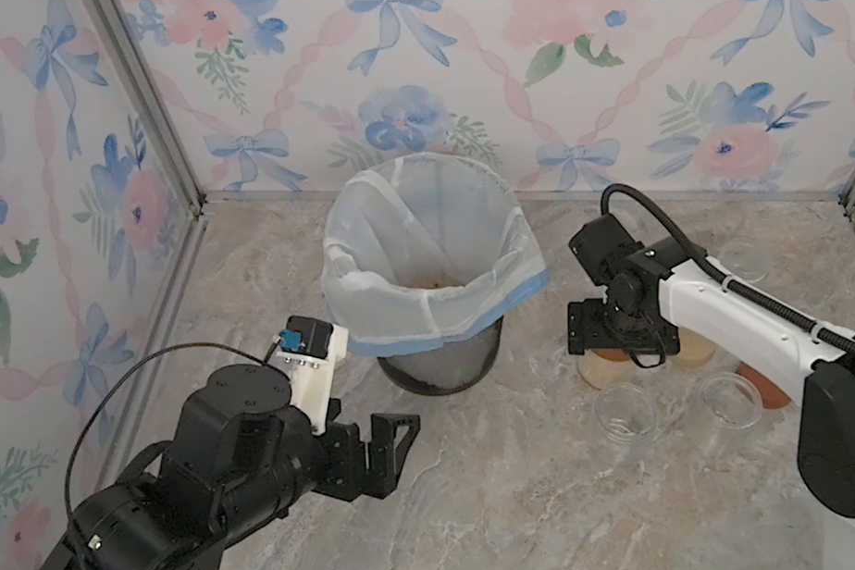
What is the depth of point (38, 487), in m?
0.834
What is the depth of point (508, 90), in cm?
111.1
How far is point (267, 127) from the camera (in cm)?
115.8
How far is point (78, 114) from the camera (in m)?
0.924
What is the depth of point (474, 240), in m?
0.911
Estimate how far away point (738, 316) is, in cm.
60.1
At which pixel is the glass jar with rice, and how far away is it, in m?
(621, 410), 0.970 m
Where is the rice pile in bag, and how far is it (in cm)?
(435, 278), 105.3 cm
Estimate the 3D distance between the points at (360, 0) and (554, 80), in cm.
31.9
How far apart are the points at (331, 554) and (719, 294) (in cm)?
56.5
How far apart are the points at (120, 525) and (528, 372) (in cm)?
65.7
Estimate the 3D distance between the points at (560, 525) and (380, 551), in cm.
22.7
